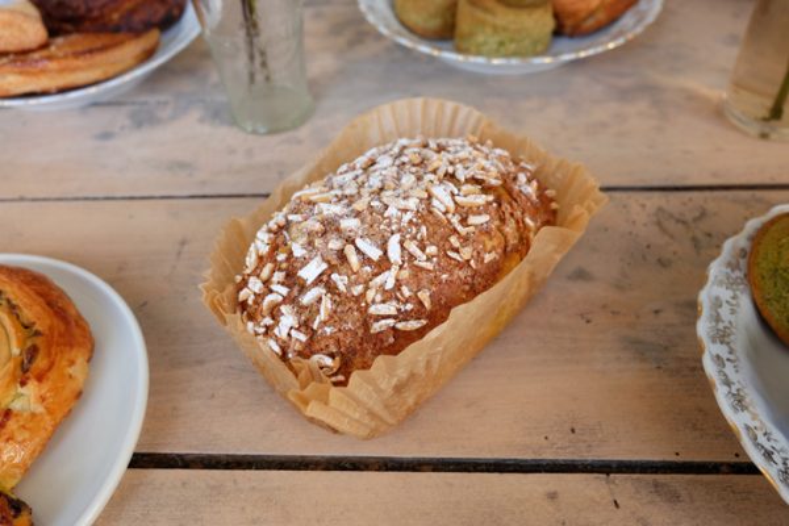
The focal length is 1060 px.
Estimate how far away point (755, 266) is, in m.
0.415
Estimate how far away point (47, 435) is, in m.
0.394
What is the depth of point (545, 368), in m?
0.435
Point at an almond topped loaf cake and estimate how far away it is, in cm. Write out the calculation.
Pixel: (387, 250)
Opposite edges: (247, 326), (531, 171)
Apparent span = √((531 - 247)² + (326 - 171)²) = 324 px
Real span ≈ 12.4 cm
Distance from the camera = focal length × real span / apparent span = 1060 × 12.4 / 324 = 40.6 cm
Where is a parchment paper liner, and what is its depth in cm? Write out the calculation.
Pixel: (462, 324)
Opposite edges: (272, 383), (549, 154)
Apparent span = √((549 - 272)² + (383 - 154)²) = 359 px
Real span ≈ 14.1 cm
Distance from the camera = focal length × real span / apparent span = 1060 × 14.1 / 359 = 41.6 cm
